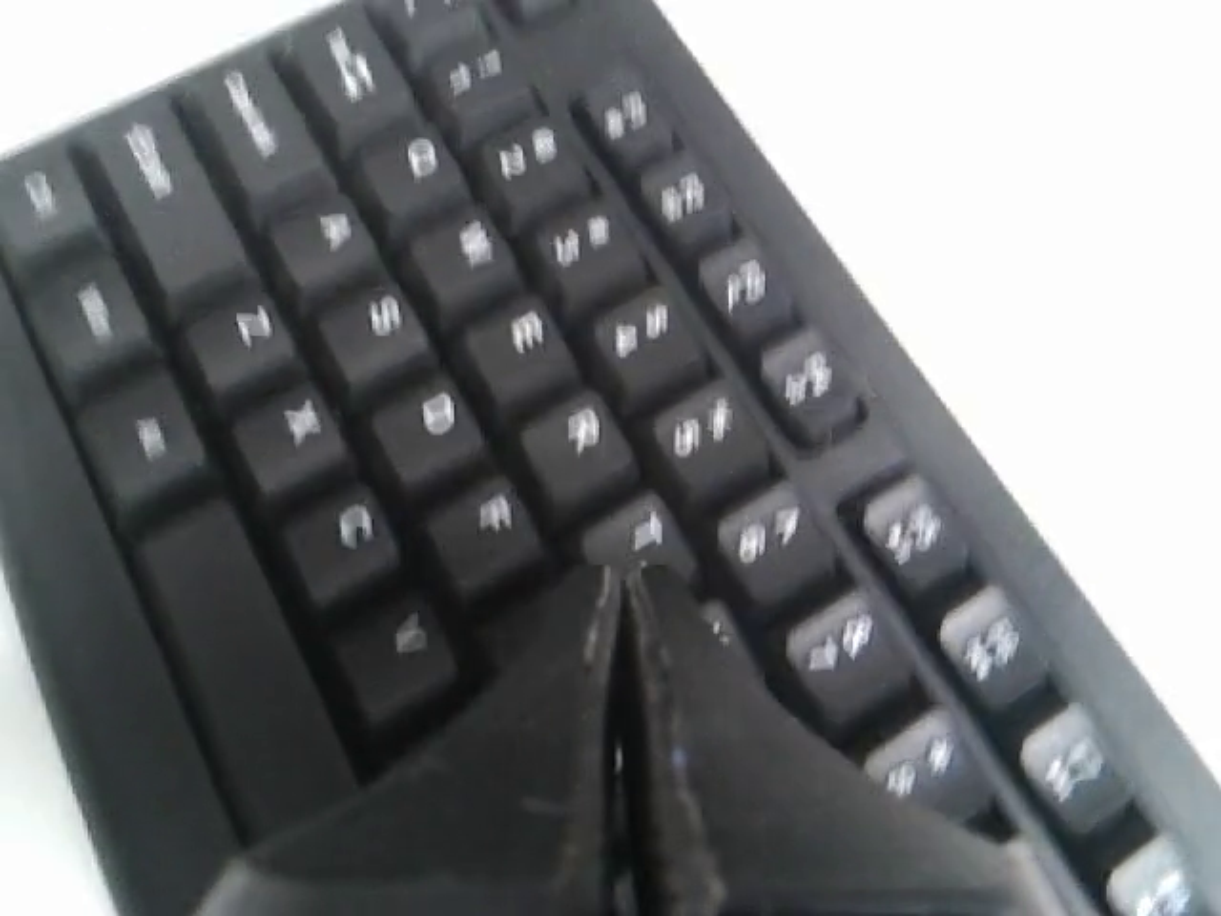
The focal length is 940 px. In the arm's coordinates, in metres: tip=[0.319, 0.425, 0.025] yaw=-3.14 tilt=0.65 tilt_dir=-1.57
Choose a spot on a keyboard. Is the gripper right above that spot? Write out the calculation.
Keyboard: pixel (426, 310)
Where the gripper would land: (616, 686)
Offset right in the image ≈ -0.033 m
Offset up in the image ≈ 0.060 m
Image right, in the arm's axes = (cos(yaw), sin(yaw)) = (cos(-3.14), sin(-3.14)) = (-1.000, -0.002)
Image up, in the arm's axes = (-sin(yaw), cos(yaw)) = (0.002, -1.000)
Move = offset right * image right + offset up * image up = -0.033 * (-1.000, -0.002) + 0.060 * (0.002, -1.000) = (0.033, -0.060) m
New position = tip + move = (0.319, 0.425) + (0.033, -0.060) = (0.352, 0.365) m
Length of the move = sqrt(0.033^2 + (-0.060)^2) = 0.068 m
Lined up (within 0.02 m)? 0.068 >= 0.02, so no
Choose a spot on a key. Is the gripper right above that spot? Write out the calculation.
Key: pixel (277, 754)
Where the gripper would land: (616, 686)
Offset right in the image ≈ -0.048 m
Offset up in the image ≈ -0.010 m
Image right, in the arm's axes = (cos(yaw), sin(yaw)) = (cos(-3.14), sin(-3.14)) = (-1.000, -0.002)
Image up, in the arm's axes = (-sin(yaw), cos(yaw)) = (0.002, -1.000)
Move = offset right * image right + offset up * image up = -0.048 * (-1.000, -0.002) + (-0.010) * (0.002, -1.000) = (0.048, 0.010) m
New position = tip + move = (0.319, 0.425) + (0.048, 0.010) = (0.367, 0.435) m
Length of the move = sqrt(0.048^2 + 0.010^2) = 0.049 m
Lined up (within 0.02 m)? 0.049 >= 0.02, so no
